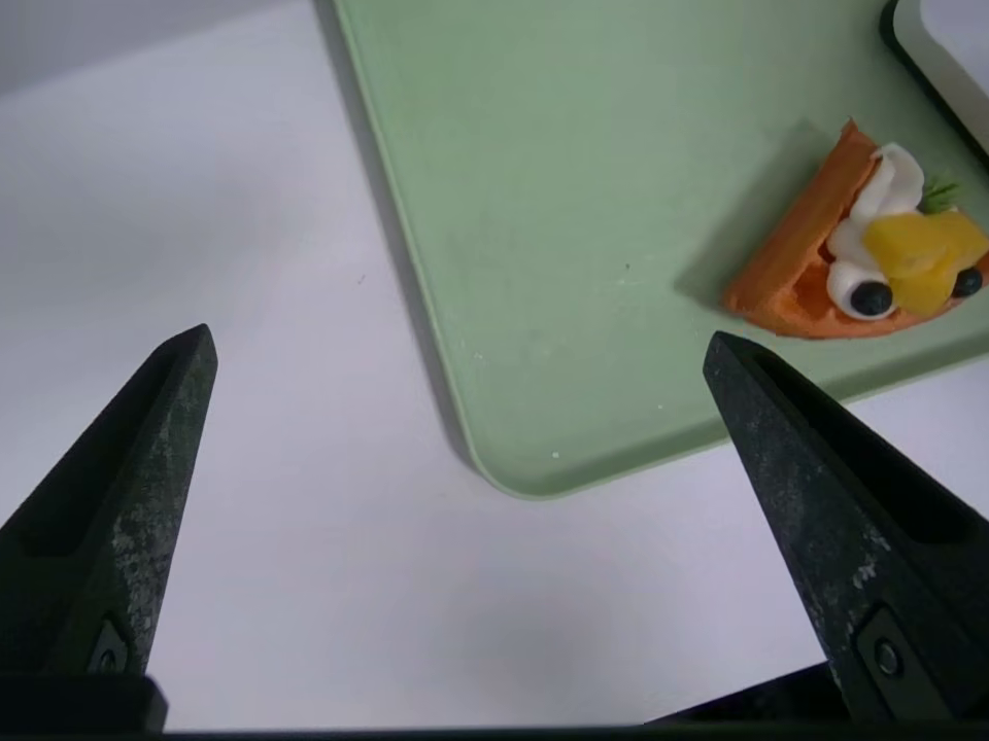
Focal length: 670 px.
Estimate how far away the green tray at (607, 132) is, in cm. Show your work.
Actual size ≈ 23.1 cm
Edges: (412, 258), (931, 105)
Size in the image = √((931 - 412)² + (258 - 105)²) = 541 px
Distance = focal length × actual size / size in the image = 670 × 23.1 / 541 = 28.6 cm
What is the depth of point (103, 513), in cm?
8.0
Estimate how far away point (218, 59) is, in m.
0.25
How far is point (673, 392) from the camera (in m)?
0.30
